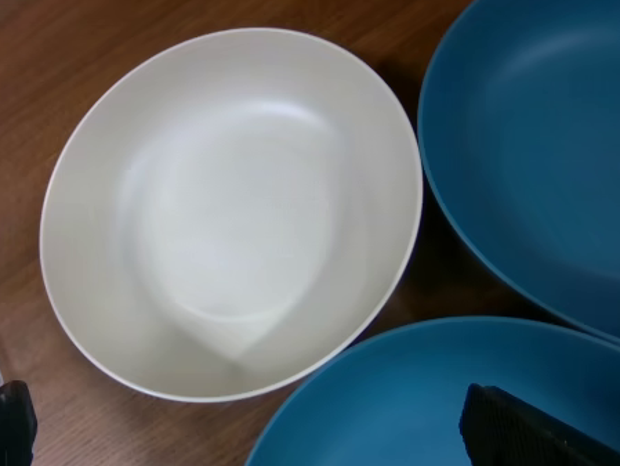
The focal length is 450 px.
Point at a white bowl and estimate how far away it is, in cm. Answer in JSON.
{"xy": [234, 195], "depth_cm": 27.7}
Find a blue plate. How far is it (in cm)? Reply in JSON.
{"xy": [562, 116], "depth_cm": 24.1}
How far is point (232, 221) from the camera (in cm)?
27.1
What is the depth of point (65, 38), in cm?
37.1
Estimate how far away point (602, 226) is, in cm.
21.8
